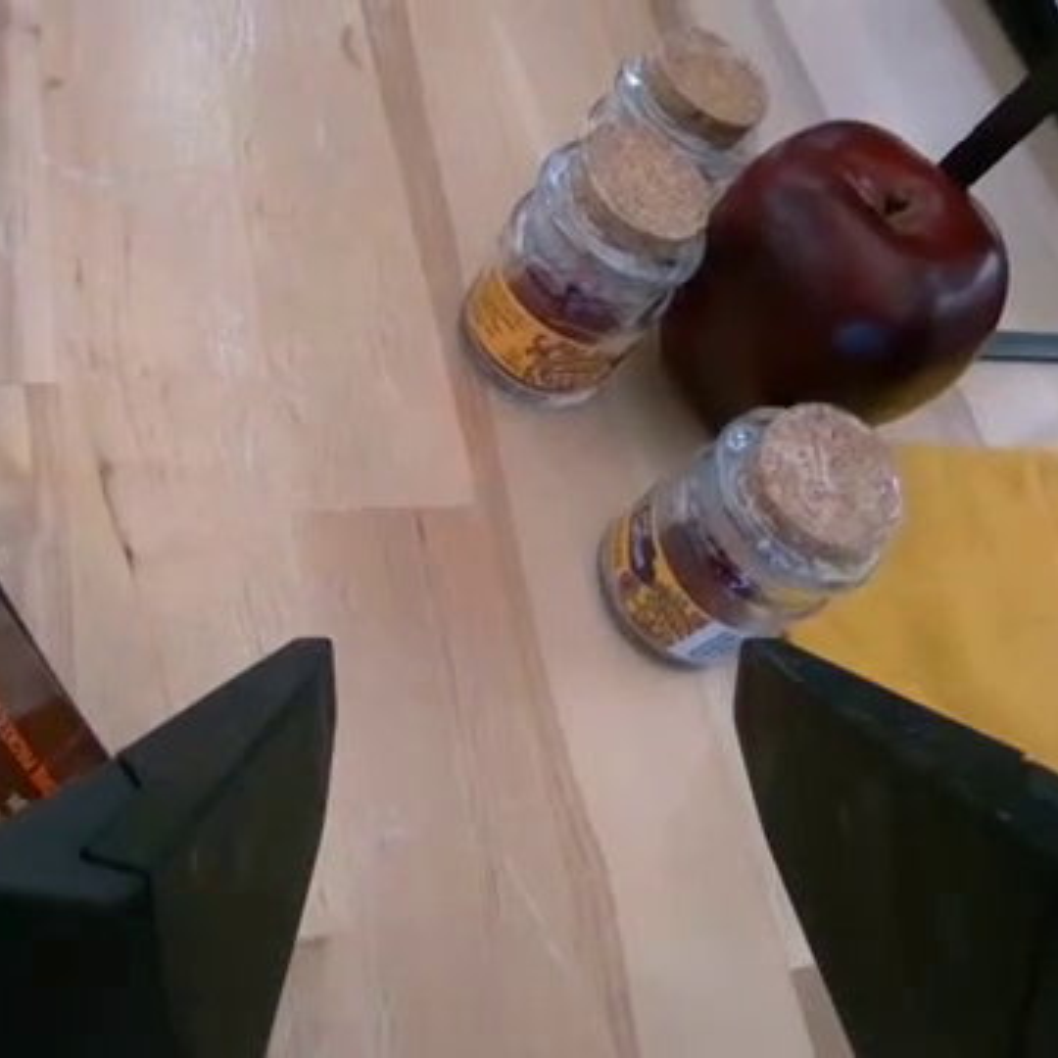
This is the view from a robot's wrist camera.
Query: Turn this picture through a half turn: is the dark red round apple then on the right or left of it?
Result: left
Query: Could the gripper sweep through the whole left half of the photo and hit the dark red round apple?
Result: no
